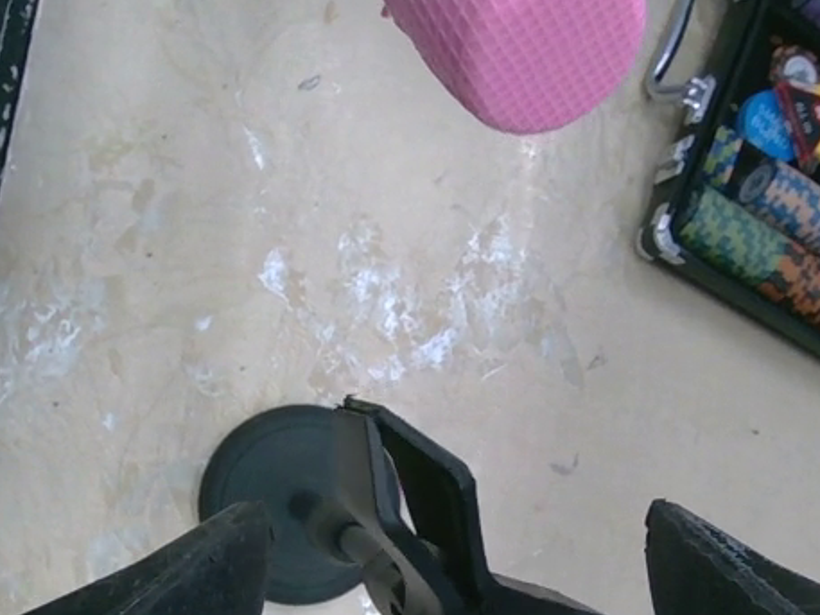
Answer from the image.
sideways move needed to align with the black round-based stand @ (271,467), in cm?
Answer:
left: 10.0 cm
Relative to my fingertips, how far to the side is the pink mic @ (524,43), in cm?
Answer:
right: 1.2 cm
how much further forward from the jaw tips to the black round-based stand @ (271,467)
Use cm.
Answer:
around 18.8 cm
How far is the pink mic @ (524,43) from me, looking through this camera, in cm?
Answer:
around 13.1 cm
